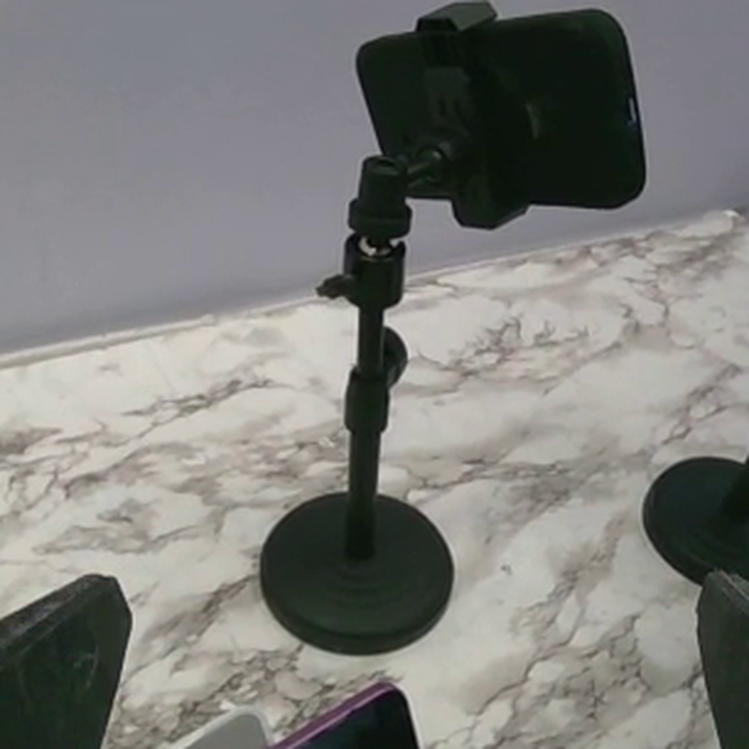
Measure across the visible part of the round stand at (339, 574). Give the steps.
True span ~ 10.9 cm
Edges: (261, 574), (453, 574)
Span in the image = 453 - 261 = 192 px
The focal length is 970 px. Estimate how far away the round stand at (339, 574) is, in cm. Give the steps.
Depth = focal length * true span / span in the image = 970 * 10.9 / 192 = 55.1 cm
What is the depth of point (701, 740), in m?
0.525
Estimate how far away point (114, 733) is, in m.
0.479
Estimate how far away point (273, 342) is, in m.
0.709
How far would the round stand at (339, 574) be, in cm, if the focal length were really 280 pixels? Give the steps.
Depth = focal length * true span / span in the image = 280 * 10.9 / 192 = 15.9 cm
